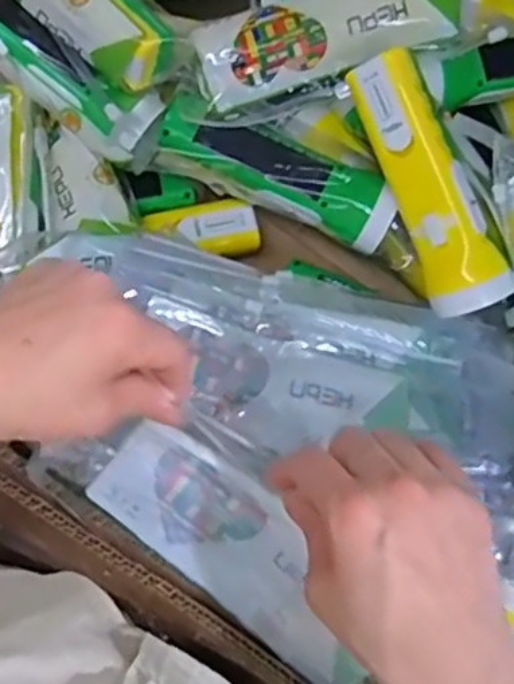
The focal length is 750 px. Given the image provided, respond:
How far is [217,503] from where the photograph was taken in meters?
0.392

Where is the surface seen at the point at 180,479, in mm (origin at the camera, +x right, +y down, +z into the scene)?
(-40, 71, 391)

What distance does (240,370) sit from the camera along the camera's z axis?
0.453 m

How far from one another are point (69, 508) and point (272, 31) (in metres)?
0.317

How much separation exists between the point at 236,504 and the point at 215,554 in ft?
0.108

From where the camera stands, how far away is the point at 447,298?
471 mm

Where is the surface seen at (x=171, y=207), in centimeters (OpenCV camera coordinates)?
(-6.3, -9.9, 53.9)

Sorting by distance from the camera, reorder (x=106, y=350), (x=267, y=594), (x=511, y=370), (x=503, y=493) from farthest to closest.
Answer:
(x=511, y=370) → (x=503, y=493) → (x=267, y=594) → (x=106, y=350)

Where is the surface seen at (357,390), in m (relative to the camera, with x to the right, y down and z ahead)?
(0.061, 0.029, 0.464)

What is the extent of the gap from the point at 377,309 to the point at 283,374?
0.082 metres

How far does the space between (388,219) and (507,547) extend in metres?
0.209

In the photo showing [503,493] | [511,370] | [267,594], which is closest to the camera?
[267,594]

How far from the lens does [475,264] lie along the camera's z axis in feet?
1.515

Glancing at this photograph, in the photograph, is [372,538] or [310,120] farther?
[310,120]

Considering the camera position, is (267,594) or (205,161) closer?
(267,594)

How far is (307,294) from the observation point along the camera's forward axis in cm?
47.7

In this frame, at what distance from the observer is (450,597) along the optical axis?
296 millimetres

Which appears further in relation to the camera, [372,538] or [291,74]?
[291,74]

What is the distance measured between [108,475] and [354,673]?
16.3cm

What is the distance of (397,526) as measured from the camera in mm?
302

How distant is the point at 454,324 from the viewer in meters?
0.495

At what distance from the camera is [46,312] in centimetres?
29.6

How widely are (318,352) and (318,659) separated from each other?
0.172 metres
